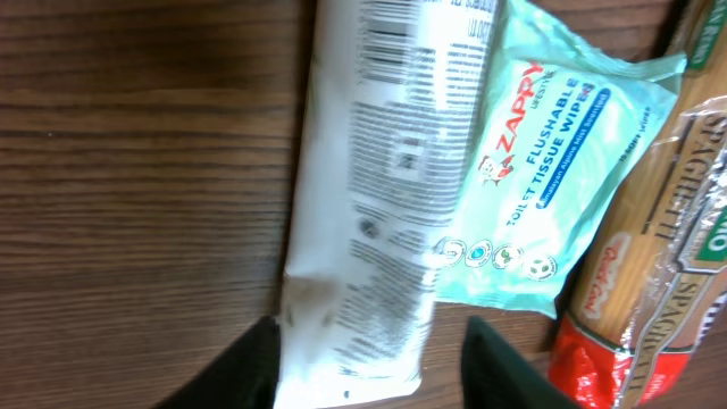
to point at the green packet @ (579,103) how must the gripper move in left right and up down
Report lengths in inches.
3.0 inches right and 1.9 inches up.
How far are you from the barcode label @ (390,27)? Measure from the fingertips. Report lengths in inches.
3.1 inches.
find the forward offset of the green packet from the fingertips along the gripper's pointing direction
Report lengths in inches.
2.4 inches.
